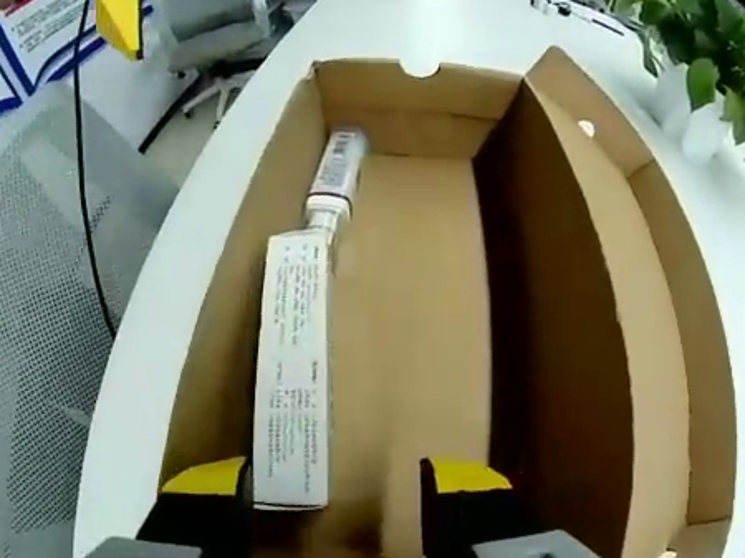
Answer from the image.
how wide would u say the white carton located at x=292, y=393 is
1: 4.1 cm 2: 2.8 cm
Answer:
2
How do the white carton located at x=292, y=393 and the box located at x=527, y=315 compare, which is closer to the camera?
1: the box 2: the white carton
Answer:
2
